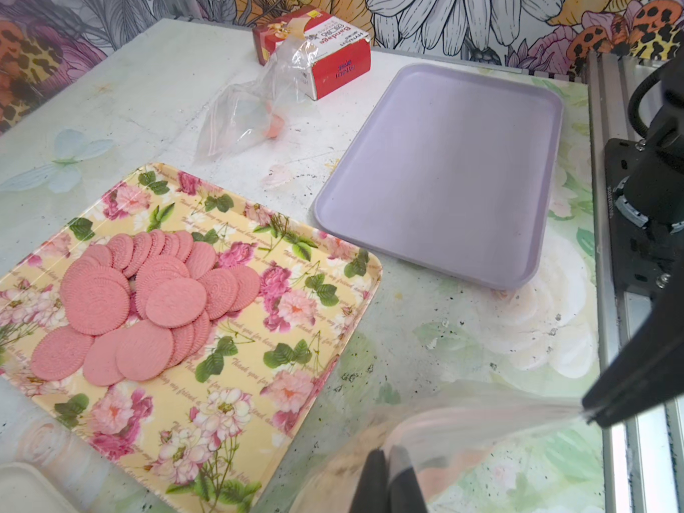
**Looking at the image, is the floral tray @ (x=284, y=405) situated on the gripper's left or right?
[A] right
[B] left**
B

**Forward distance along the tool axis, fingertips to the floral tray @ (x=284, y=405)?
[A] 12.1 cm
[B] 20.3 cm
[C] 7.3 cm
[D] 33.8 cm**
A

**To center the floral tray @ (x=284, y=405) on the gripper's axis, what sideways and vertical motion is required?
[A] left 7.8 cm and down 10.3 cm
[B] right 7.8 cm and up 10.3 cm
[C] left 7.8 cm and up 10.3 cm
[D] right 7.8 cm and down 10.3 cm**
A

